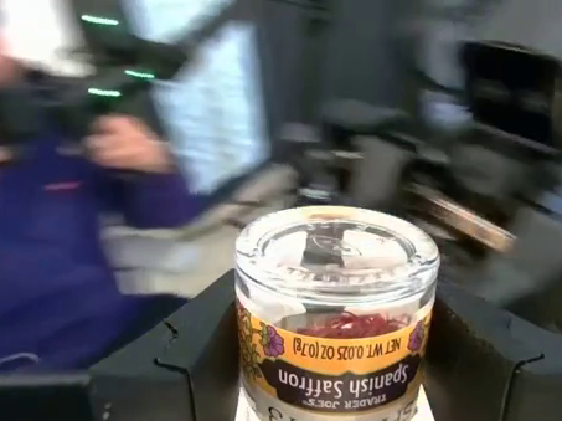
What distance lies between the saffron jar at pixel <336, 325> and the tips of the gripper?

about 4.0 cm

